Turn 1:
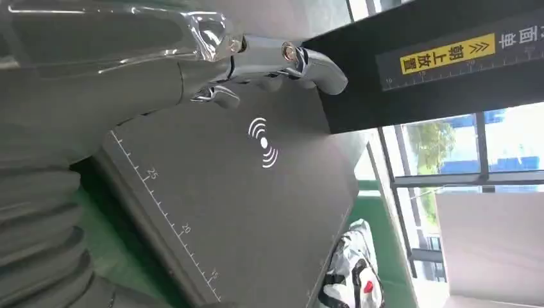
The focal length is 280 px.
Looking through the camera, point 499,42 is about 11.1 inches away.
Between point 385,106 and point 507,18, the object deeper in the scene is point 385,106.
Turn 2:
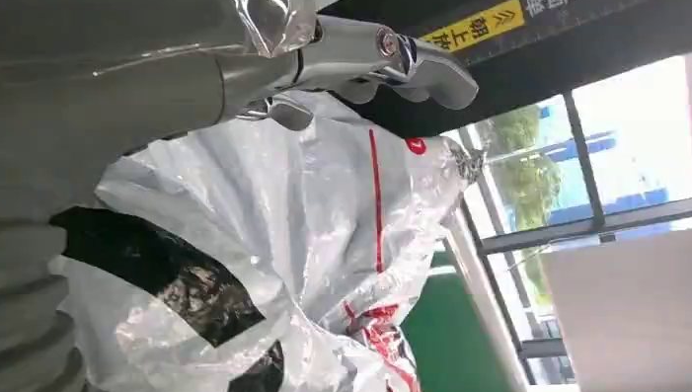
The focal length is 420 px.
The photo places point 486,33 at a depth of 13.4 inches.
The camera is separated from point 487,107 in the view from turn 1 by 12.4 inches.
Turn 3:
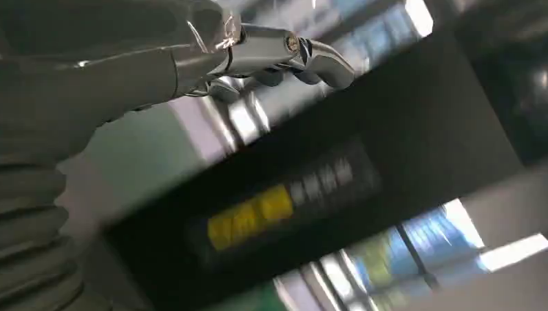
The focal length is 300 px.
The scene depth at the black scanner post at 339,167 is 10.2 inches.
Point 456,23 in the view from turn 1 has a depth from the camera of 11.5 inches.
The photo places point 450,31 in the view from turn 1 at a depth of 11.8 inches.
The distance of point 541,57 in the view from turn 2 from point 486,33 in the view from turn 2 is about 1.9 inches.
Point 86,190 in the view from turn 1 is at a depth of 6.5 inches.
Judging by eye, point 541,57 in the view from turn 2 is 13.1 inches from the camera.
